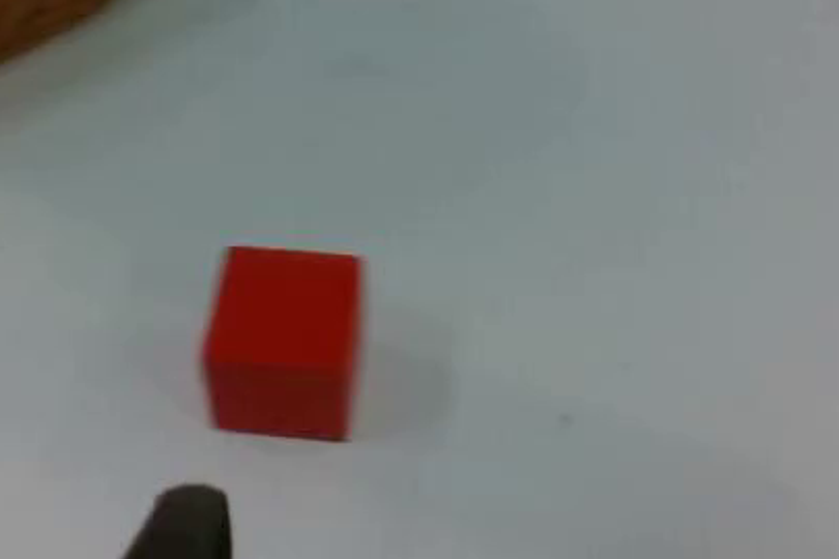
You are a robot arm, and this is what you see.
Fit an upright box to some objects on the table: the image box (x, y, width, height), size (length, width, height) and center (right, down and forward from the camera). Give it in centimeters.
1. red cube: [203, 246, 160, 195], [4.9, 4.8, 5.1], [-4.5, 2.5, 44.0] cm

